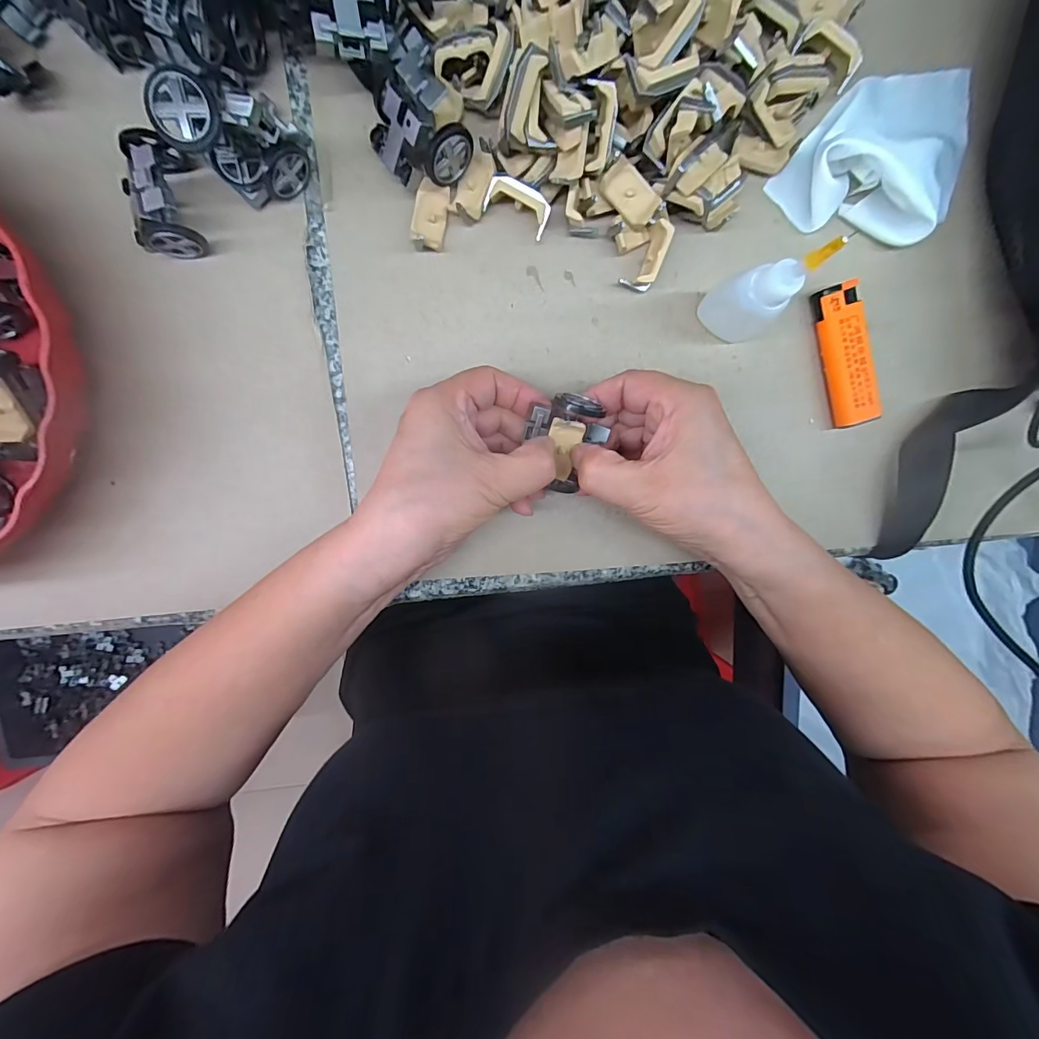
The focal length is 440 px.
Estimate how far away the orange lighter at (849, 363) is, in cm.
25.9
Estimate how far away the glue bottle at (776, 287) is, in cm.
21.4
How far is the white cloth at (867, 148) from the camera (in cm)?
23.6
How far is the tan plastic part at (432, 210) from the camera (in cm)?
24.1
